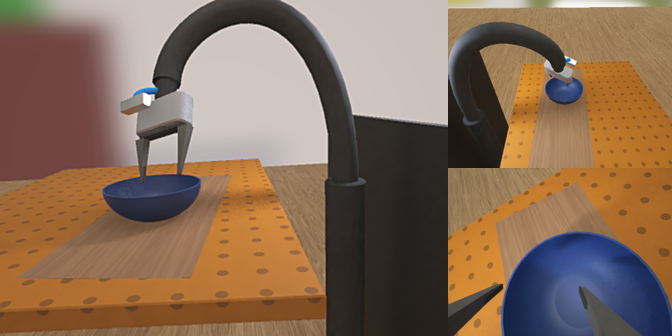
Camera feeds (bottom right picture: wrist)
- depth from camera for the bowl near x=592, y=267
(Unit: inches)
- Roughly 7.5 in.
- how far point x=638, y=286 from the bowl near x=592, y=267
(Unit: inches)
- Around 2.6 in, point to point.
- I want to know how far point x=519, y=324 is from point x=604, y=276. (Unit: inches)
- Around 5.7 in, point to point.
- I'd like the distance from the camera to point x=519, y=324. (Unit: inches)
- Roughly 6.2 in from the viewpoint.
